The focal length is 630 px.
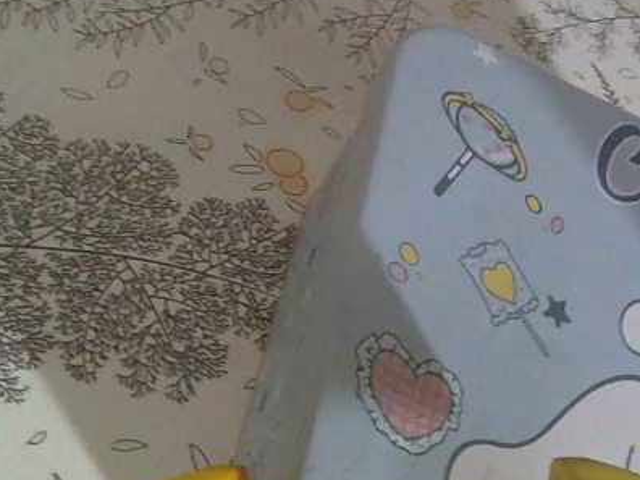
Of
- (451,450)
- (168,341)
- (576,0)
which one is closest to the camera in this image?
(451,450)

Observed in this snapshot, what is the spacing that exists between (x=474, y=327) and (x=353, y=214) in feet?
0.092

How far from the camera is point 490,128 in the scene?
122 mm

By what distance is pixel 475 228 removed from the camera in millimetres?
111

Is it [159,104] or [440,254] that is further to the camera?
[159,104]

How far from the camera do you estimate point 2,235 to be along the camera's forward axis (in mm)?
163

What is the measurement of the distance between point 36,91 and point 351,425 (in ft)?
0.455

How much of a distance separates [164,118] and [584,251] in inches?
4.95

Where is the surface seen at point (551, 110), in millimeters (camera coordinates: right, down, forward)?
(49, -27, 129)

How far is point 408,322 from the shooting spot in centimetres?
10.0

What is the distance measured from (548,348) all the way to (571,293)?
13 millimetres

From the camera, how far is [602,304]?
114 mm

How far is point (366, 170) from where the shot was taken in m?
0.111

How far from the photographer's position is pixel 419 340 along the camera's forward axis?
100 mm

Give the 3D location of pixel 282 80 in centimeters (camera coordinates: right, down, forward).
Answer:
(-1.2, -5.2, 20.8)

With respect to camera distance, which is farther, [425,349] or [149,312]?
[149,312]

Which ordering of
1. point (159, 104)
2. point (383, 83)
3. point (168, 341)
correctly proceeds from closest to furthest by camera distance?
point (383, 83)
point (168, 341)
point (159, 104)

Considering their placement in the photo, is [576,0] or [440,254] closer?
[440,254]

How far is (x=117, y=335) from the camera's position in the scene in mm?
161

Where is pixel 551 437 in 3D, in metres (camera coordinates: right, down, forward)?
(0.039, 0.033, 0.100)

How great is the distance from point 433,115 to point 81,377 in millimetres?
103

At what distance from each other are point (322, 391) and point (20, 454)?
0.088 metres

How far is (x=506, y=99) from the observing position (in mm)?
126
